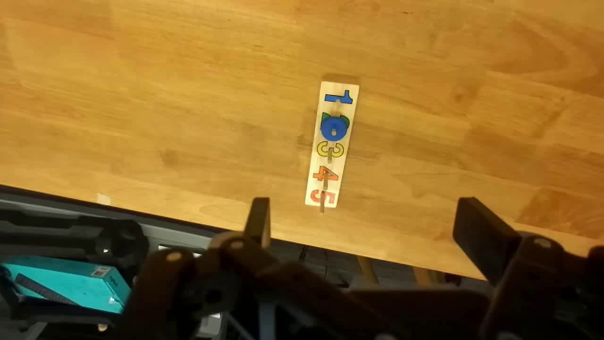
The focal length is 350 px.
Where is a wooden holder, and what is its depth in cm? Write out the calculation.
Position in the image: (337, 163)
Edges: (313, 144), (347, 149)
Span in pixels = sqrt((347 - 313)^2 + (149 - 144)^2) = 34 px
Physical span ≈ 5.4 cm
Distance = focal length * physical span / span in pixels = 350 * 5.4 / 34 = 55.6 cm
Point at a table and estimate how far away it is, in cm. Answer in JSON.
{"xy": [188, 118], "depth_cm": 53.4}
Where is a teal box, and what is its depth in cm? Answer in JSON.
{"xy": [71, 281], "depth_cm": 101.0}
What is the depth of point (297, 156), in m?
0.55
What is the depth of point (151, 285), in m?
0.09
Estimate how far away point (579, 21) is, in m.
0.43
